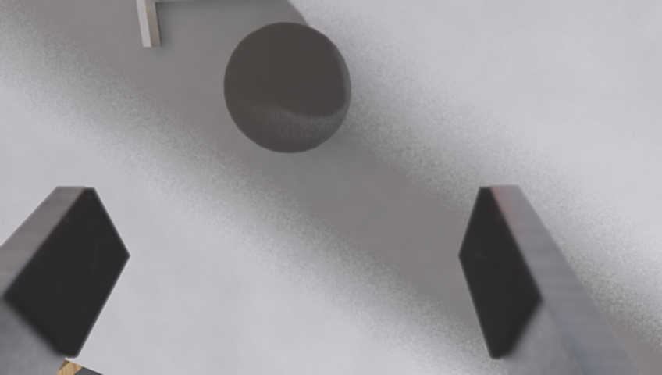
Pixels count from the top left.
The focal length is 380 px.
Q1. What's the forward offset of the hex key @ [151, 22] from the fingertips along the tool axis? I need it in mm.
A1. About 101 millimeters.

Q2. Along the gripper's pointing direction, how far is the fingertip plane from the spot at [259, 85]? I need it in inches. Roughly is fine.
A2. About 2 inches.

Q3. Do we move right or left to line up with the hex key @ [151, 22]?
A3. Left.

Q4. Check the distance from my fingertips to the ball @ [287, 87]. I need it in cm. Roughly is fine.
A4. About 4 centimeters.

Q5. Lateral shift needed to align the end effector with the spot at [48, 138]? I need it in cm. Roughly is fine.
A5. Left: 14 centimeters.

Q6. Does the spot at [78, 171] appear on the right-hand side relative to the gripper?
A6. No.

